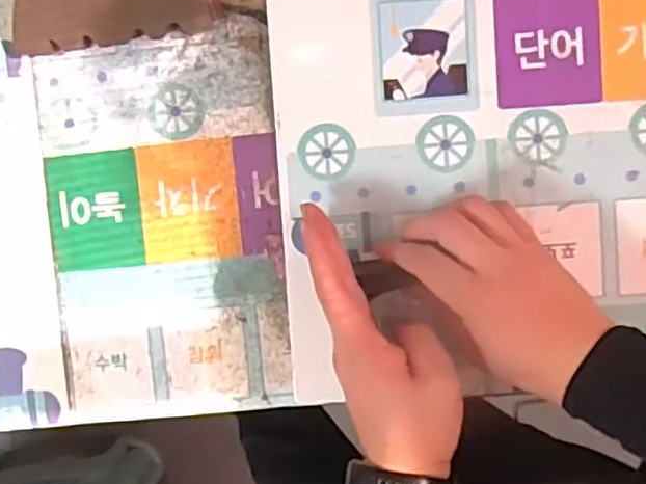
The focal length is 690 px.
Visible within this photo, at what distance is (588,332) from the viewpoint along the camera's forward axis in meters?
0.424

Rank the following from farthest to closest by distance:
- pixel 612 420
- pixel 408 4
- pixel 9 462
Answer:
pixel 9 462 → pixel 408 4 → pixel 612 420

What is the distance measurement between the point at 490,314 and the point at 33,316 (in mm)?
322

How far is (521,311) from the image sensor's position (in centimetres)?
42.3

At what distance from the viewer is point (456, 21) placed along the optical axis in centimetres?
47.3

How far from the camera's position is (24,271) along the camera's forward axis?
1.624 feet

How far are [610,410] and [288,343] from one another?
0.211m

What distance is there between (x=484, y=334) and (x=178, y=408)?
0.749 ft

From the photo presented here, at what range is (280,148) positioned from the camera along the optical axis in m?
0.481

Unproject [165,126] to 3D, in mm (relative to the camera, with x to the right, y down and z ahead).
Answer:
(-112, -83, 482)

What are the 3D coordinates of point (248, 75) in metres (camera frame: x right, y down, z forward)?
(-0.053, -0.118, 0.479)

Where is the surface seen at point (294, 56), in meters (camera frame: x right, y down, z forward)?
(-0.020, -0.128, 0.468)

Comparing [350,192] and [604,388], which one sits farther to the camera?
[350,192]

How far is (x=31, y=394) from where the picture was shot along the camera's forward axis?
1.654ft

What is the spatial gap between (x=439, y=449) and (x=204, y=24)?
1.033 ft

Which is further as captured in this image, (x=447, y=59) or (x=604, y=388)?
(x=447, y=59)

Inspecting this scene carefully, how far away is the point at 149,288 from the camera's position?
497 millimetres

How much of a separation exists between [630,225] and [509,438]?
0.267 meters

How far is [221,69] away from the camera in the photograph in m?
0.478

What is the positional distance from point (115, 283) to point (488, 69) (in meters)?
0.306

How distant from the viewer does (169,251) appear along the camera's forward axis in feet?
1.619

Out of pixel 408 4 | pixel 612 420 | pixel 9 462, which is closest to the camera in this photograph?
pixel 612 420
